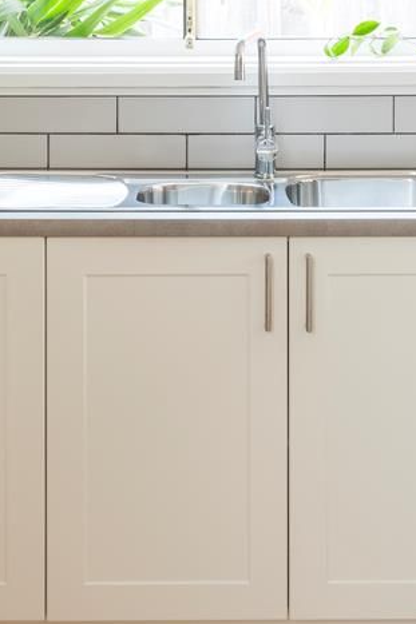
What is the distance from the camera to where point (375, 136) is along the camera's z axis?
10.7 feet

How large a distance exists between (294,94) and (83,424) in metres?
0.99

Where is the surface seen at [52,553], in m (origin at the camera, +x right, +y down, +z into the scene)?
(-0.30, 0.46, 2.76)

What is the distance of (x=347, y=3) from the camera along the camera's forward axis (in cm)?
336

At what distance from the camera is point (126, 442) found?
8.94 feet

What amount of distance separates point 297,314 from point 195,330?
0.20 meters

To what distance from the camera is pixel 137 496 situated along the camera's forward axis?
2743 mm

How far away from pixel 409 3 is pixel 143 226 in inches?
43.9

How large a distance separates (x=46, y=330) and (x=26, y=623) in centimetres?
61

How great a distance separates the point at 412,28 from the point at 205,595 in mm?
1454

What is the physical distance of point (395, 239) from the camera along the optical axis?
2669 mm

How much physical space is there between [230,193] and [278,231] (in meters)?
0.50

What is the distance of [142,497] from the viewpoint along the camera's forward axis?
2.74 m

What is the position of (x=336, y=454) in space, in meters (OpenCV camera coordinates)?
(0.24, 0.27, 2.73)

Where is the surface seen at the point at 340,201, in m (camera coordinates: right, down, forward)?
(0.30, -0.25, 3.19)

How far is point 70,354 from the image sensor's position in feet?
8.84

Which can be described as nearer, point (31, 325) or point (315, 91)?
point (31, 325)

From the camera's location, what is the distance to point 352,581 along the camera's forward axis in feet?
9.14

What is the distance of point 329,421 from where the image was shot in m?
2.73

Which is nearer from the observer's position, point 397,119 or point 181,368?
point 181,368

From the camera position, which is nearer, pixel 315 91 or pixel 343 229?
pixel 343 229
